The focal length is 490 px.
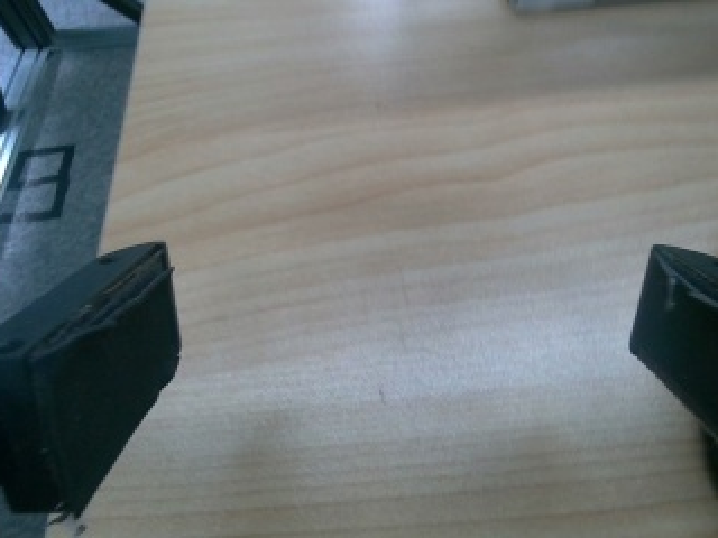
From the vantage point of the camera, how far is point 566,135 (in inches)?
6.82

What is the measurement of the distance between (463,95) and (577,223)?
0.224ft

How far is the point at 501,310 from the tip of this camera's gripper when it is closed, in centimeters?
3.9

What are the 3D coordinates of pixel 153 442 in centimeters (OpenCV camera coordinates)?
(-5.1, 4.3, 12.2)

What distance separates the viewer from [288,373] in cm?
13.1

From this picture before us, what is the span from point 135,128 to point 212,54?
4.8cm

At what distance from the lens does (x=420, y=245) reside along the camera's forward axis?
0.151 metres

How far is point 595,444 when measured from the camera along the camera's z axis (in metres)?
0.118

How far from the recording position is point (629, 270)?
0.144 meters

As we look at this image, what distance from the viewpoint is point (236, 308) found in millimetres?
141

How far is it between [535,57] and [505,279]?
0.109 metres

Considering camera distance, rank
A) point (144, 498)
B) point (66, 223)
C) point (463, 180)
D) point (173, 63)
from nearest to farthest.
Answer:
point (144, 498)
point (463, 180)
point (173, 63)
point (66, 223)

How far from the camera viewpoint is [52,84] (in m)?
1.158

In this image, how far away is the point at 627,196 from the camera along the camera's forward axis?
0.520ft

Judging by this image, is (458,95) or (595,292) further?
(458,95)

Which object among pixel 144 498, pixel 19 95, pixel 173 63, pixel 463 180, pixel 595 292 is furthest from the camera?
pixel 19 95

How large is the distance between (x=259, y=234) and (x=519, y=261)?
8.1cm

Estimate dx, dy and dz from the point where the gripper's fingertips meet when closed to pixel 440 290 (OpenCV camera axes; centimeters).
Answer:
(1.0, 0.4, 3.1)

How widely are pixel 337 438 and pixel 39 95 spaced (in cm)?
133.2

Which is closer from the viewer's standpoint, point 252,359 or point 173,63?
point 252,359

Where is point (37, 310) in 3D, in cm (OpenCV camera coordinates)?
(-4.5, 0.6, 6.9)

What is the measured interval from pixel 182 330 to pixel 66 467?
75 mm

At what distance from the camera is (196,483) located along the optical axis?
117 millimetres

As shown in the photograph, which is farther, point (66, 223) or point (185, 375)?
point (66, 223)

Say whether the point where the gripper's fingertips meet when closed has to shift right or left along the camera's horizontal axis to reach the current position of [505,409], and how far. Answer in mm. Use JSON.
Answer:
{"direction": "right", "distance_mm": 24}

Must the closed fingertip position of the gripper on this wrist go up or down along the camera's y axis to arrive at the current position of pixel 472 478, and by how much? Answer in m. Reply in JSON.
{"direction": "down", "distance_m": 0.048}

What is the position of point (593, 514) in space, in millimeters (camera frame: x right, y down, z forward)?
(54, 57, 111)
